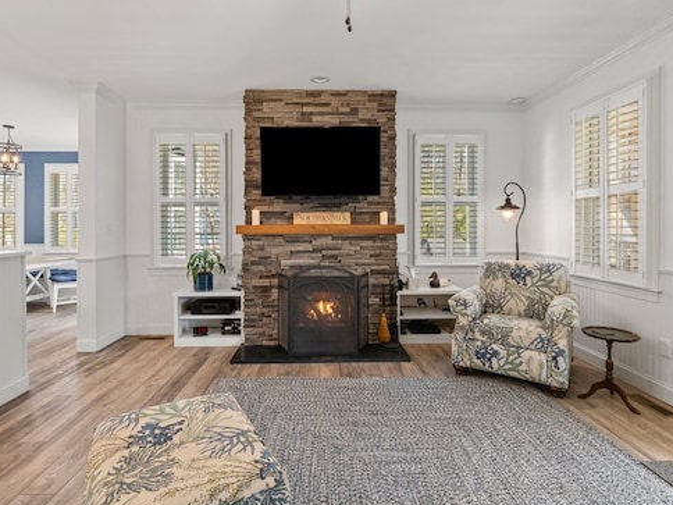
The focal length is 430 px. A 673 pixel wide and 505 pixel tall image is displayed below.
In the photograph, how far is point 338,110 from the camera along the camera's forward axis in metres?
4.50

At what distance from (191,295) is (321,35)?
280 centimetres

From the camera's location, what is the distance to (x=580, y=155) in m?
3.94

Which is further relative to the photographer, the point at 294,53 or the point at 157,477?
the point at 294,53

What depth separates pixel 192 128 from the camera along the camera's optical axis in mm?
4831

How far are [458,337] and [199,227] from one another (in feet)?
10.1

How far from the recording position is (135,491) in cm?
121

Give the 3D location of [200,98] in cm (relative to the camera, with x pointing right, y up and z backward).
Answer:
(-149, 170, -466)

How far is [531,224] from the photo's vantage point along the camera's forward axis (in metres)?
4.89

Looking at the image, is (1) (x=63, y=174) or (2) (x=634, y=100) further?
(1) (x=63, y=174)

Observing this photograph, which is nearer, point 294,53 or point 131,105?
point 294,53

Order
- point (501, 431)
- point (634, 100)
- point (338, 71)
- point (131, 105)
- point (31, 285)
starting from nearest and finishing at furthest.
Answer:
point (501, 431) < point (634, 100) < point (338, 71) < point (131, 105) < point (31, 285)

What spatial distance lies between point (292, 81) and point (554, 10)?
7.64 ft

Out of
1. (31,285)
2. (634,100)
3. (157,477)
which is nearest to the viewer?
(157,477)

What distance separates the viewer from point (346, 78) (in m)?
4.13

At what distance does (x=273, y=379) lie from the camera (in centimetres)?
354

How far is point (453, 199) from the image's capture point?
5039 millimetres

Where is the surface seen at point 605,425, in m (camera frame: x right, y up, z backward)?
(1.67, -1.07, -2.73)

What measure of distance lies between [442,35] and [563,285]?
2.21 metres

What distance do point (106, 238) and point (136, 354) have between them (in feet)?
4.11

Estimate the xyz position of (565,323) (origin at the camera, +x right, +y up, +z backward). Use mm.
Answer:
(1626, -501, -3104)

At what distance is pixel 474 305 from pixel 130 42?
3410 millimetres

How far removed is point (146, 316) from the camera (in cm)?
493
